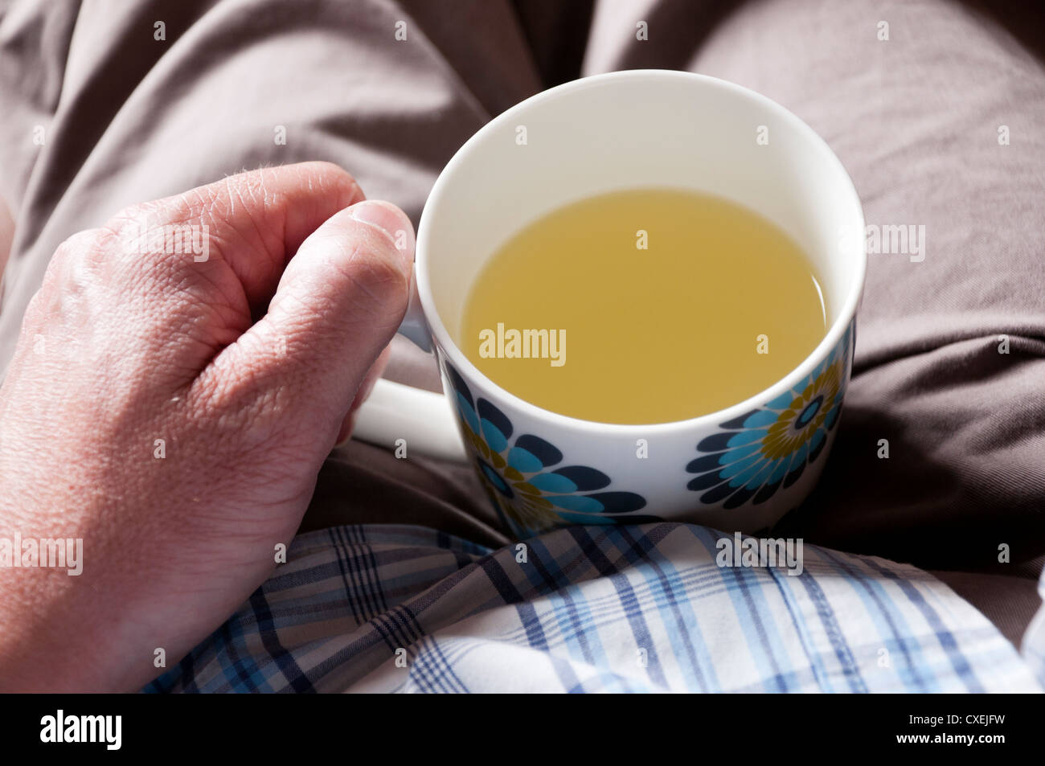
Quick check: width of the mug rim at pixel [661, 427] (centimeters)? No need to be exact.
Looks like 9 centimeters.
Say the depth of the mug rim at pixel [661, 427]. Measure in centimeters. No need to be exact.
It's 27 centimeters away.
